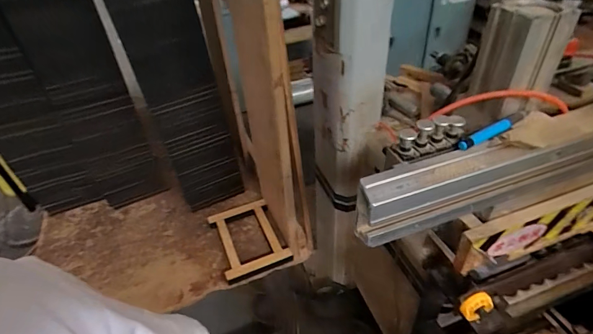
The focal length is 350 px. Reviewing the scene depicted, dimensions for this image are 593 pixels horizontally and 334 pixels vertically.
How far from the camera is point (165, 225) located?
3.836ft

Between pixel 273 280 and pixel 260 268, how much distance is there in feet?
2.864

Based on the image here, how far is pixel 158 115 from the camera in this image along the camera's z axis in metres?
1.058

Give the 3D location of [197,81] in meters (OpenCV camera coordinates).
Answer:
(-0.263, -0.226, 0.934)

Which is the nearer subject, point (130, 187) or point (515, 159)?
point (515, 159)

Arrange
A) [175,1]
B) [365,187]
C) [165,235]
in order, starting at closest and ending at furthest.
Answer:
1. [365,187]
2. [175,1]
3. [165,235]

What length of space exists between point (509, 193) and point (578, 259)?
0.915 ft

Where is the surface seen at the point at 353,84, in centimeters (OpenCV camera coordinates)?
(16.2, -23.4, 100.1)

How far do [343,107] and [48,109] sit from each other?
875 millimetres

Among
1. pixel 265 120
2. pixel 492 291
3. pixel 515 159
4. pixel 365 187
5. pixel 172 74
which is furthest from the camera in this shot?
pixel 172 74

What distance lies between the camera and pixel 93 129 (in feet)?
3.592

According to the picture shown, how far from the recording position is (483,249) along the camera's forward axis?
511 millimetres

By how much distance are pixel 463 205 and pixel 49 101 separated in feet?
3.669

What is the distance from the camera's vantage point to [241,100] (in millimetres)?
1215

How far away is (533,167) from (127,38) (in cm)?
106.4

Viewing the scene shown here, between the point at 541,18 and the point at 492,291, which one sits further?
the point at 492,291

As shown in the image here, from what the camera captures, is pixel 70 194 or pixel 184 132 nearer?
pixel 184 132

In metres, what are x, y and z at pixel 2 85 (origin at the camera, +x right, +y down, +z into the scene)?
(-0.823, -0.228, 0.983)

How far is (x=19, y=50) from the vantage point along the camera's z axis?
95.1 cm

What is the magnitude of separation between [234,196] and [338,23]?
693 millimetres

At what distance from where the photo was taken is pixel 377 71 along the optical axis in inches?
37.54

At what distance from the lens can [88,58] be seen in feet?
3.260

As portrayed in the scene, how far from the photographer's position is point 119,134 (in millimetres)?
1131
